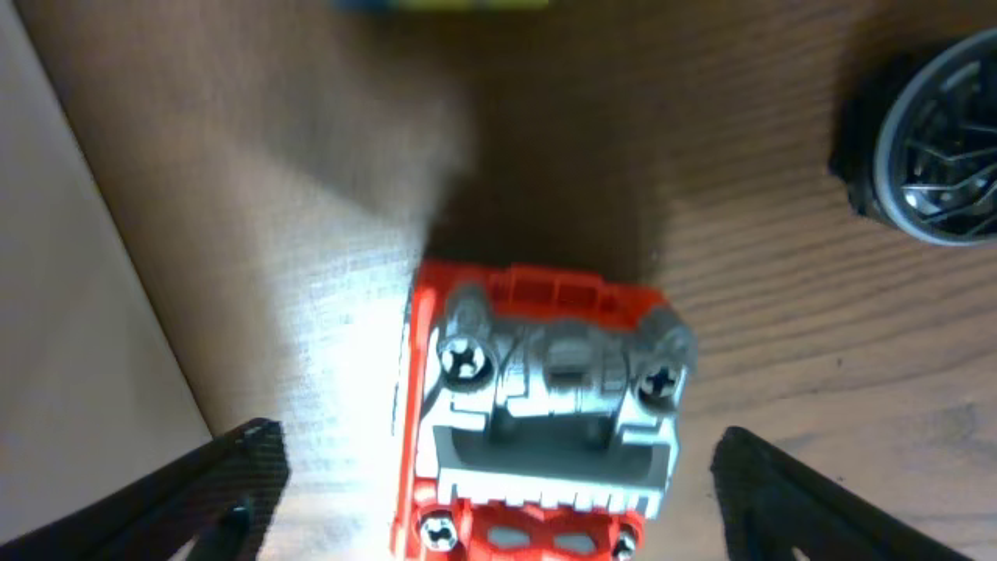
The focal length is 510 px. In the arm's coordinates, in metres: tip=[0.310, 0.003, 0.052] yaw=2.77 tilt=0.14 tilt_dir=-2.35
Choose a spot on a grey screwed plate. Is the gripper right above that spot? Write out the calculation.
Grey screwed plate: pixel (536, 388)
Going straight down, the gripper lands at: (491, 445)
Error right in the picture ~ 0.009 m
Error up in the picture ~ 0.011 m
Picture right, in the arm's axes = (cos(yaw), sin(yaw)) = (cos(2.77), sin(2.77)) = (-0.932, 0.363)
Picture up, in the arm's axes = (-sin(yaw), cos(yaw)) = (-0.363, -0.932)
Move = error right * picture right + error up * picture up = 0.009 * (-0.932, 0.363) + 0.011 * (-0.363, -0.932) = (-0.012, -0.007) m
Target = tip + move = (0.310, 0.003) + (-0.012, -0.007) = (0.298, -0.004) m
Length of the move = sqrt((-0.012)**2 + (-0.007)**2) = 0.014 m
Lined up (within 0.02 m)? 0.014 < 0.02, so yes
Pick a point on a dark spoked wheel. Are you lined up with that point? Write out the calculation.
Dark spoked wheel: pixel (935, 141)
Going straight down, the gripper lands at: (491, 445)
Error right in the picture ~ 0.108 m
Error up in the picture ~ 0.058 m
Picture right, in the arm's axes = (cos(yaw), sin(yaw)) = (cos(2.77), sin(2.77)) = (-0.932, 0.363)
Picture up, in the arm's axes = (-sin(yaw), cos(yaw)) = (-0.363, -0.932)
Move = error right * picture right + error up * picture up = 0.108 * (-0.932, 0.363) + 0.058 * (-0.363, -0.932) = (-0.122, -0.015) m
Target = tip + move = (0.310, 0.003) + (-0.122, -0.015) = (0.188, -0.012) m
Length of the move = sqrt((-0.122)**2 + (-0.015)**2) = 0.123 m
Lined up (within 0.02 m)? 0.123 >= 0.02, so no
